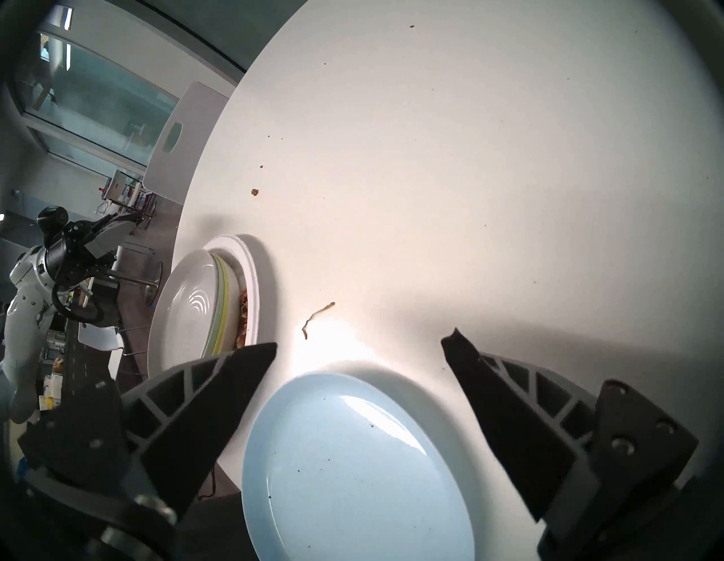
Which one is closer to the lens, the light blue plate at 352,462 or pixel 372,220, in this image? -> the light blue plate at 352,462
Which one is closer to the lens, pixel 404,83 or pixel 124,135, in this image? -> pixel 404,83
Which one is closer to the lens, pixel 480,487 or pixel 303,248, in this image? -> pixel 480,487
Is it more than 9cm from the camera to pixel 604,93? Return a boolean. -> true
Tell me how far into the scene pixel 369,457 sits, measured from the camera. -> 16.0cm
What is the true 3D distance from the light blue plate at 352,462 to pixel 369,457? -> 1.5cm
